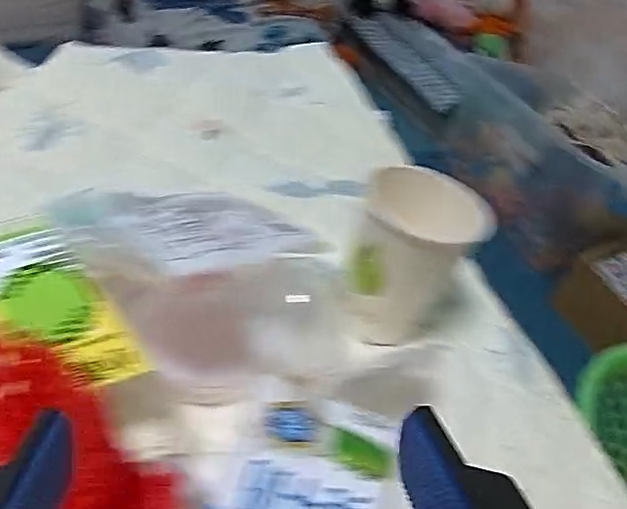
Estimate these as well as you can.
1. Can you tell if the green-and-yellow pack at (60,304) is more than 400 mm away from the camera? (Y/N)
N
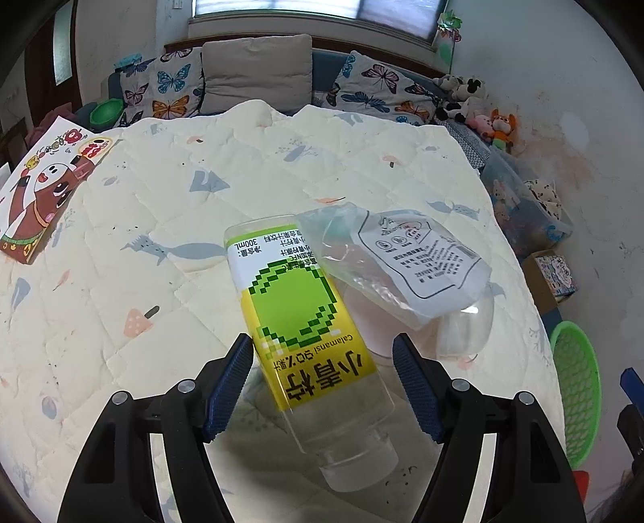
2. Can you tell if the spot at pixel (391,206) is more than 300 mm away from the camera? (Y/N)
N
